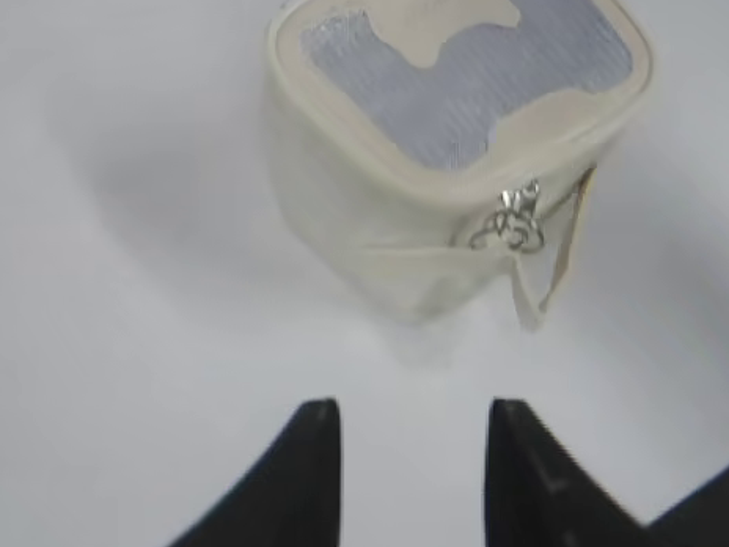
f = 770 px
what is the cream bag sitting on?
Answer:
the cream bag is sitting on a plain white surface.
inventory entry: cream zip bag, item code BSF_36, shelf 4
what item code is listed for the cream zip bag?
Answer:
the item code listed for it is BSF_36.
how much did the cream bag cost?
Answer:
can't tell from the photo
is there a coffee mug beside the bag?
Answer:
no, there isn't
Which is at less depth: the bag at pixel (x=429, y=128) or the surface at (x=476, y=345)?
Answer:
the bag at pixel (x=429, y=128)
